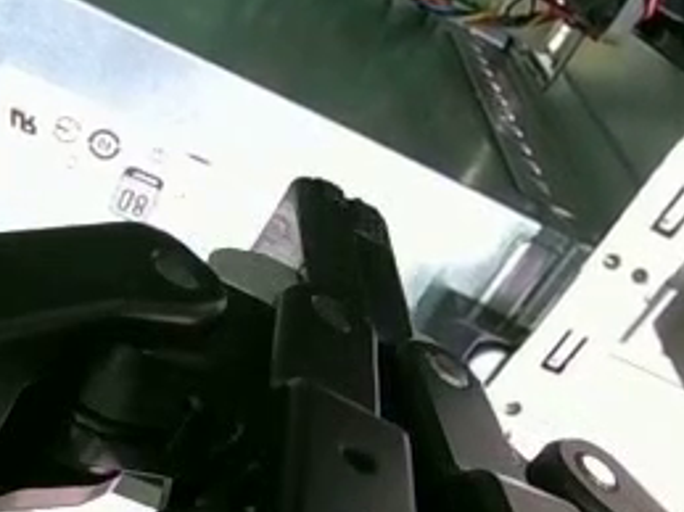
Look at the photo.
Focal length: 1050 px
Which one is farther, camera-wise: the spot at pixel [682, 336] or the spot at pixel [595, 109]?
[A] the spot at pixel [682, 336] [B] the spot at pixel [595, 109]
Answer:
[A]
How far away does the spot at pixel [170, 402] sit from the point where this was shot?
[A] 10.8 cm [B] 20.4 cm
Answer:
[A]
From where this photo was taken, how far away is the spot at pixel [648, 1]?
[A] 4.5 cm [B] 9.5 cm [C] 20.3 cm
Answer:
[C]
